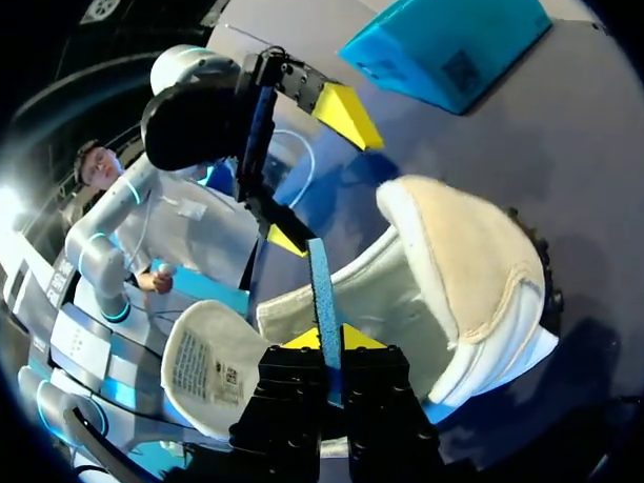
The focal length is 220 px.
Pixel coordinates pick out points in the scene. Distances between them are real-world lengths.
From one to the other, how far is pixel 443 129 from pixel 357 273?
0.22 metres

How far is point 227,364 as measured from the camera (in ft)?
0.36

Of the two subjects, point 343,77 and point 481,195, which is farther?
point 343,77

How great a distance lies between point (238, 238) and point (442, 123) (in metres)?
0.78

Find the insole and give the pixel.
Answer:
(322,286)

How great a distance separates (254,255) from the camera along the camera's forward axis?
2.780 feet

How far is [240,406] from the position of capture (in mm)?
102

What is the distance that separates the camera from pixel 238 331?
118mm

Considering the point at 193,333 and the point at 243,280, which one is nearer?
the point at 193,333

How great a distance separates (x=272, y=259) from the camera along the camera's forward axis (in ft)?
1.85

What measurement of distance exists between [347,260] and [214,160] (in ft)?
0.63

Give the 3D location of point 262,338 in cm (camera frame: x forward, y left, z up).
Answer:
(12.6, 3.8, -6.0)

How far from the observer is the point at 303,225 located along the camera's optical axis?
17.5 cm

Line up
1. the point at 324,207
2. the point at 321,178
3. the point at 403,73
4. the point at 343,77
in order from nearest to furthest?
the point at 403,73 → the point at 324,207 → the point at 321,178 → the point at 343,77

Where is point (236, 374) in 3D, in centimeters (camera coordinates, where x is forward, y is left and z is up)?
(11.3, 5.5, -8.2)

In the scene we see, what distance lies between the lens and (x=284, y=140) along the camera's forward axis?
190.2 cm

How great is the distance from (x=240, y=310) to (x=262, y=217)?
2.57 m

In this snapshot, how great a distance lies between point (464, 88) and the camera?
0.17 m
